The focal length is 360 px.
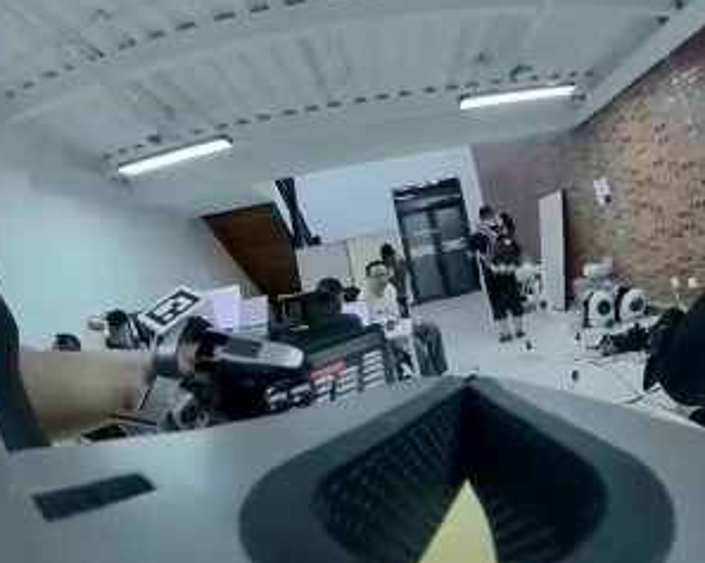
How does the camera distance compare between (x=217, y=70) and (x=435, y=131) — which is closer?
(x=217, y=70)

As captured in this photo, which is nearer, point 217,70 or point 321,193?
point 217,70

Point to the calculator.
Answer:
(324, 355)

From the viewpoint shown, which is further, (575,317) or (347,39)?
(575,317)

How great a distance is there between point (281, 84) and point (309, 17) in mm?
1127

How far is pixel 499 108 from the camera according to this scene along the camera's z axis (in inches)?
144.77

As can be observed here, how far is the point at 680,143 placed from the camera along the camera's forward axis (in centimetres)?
206.0

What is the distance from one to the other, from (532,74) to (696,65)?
5.848 feet

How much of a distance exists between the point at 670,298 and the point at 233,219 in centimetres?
606.5

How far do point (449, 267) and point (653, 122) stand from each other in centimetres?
406.2

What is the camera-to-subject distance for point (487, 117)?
3727 millimetres

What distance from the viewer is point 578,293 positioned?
4203mm

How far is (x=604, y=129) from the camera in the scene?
312.5cm

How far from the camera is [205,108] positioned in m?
3.266

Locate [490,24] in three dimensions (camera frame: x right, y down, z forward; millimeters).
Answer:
(997, -2041, 2232)

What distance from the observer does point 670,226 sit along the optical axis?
248.1 cm

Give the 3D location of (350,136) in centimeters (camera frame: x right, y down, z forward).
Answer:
(-8.3, -165.6, 398.5)

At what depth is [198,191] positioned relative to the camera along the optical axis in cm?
434.4
